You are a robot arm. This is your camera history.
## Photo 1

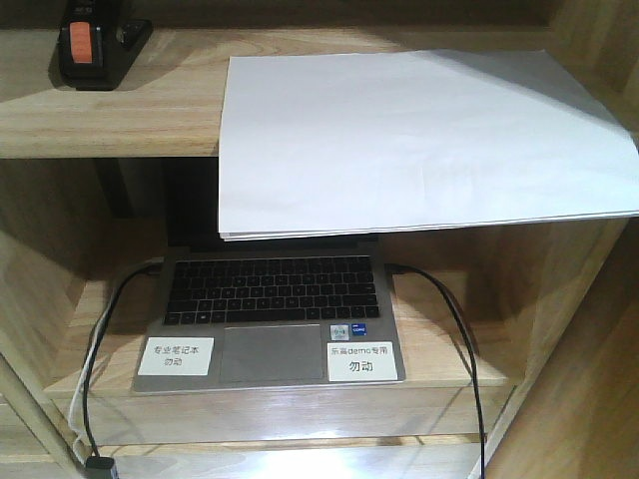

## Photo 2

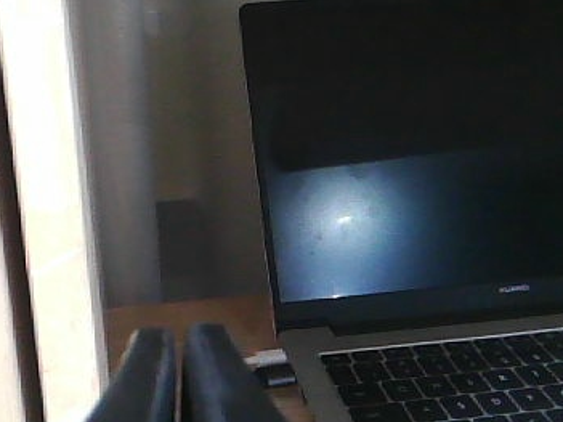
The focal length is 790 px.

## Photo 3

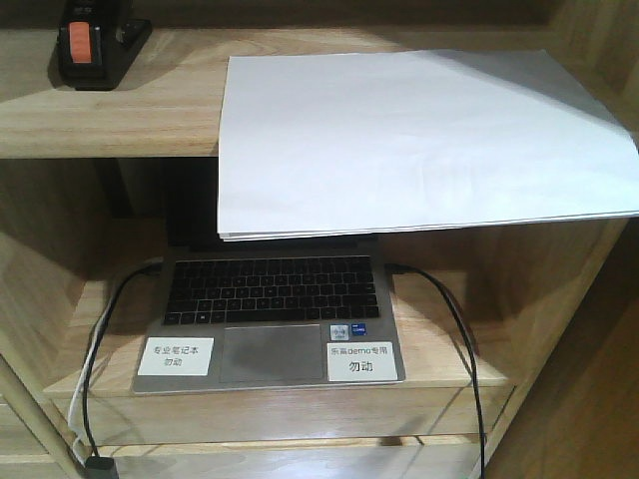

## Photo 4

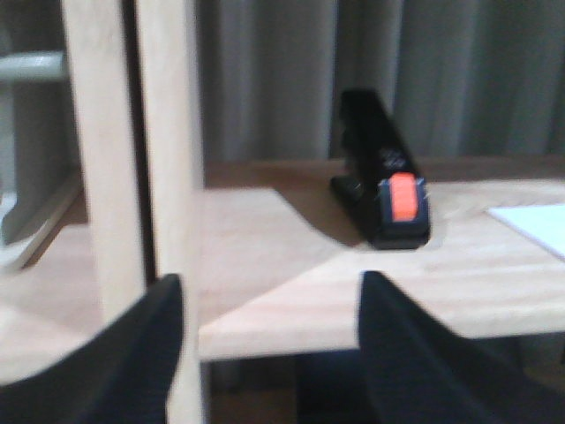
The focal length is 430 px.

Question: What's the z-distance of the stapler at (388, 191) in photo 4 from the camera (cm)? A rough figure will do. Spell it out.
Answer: Thirty centimetres.

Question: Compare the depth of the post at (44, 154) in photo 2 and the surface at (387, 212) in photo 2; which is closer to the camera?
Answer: The post at (44, 154) in photo 2.

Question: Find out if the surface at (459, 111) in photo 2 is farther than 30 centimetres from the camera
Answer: Yes.

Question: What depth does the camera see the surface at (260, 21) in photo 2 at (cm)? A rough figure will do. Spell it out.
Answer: Forty-nine centimetres.

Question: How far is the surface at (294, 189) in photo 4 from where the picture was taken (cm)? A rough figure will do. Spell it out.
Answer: Forty-two centimetres.

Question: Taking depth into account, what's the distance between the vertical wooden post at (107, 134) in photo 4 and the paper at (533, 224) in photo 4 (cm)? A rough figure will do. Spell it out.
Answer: Thirty-three centimetres.

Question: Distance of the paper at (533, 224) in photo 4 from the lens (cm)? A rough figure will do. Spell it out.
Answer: Thirty-five centimetres.

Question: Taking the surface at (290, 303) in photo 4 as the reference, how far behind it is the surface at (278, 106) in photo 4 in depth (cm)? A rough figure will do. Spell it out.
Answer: Thirty-one centimetres.

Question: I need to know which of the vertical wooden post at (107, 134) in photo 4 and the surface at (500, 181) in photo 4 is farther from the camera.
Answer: The surface at (500, 181) in photo 4.

